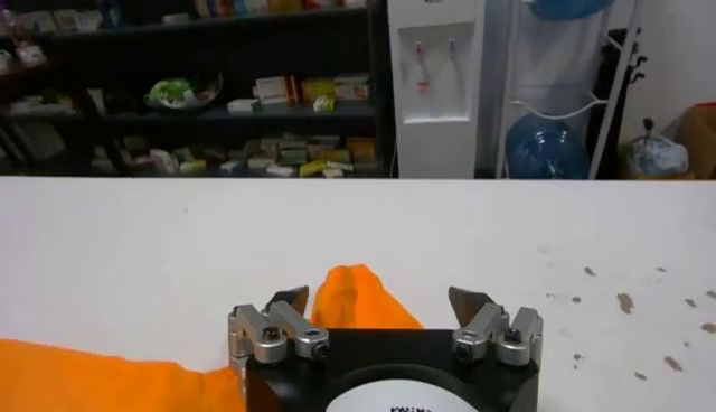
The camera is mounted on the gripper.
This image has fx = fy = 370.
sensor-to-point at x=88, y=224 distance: 40.1 centimetres
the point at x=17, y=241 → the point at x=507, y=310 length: 48.7 centimetres
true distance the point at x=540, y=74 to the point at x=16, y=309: 166.8 centimetres
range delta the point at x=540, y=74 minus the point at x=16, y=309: 117.4 centimetres
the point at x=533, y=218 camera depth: 32.2 centimetres
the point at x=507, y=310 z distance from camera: 24.8 centimetres
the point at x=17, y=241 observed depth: 39.1 centimetres
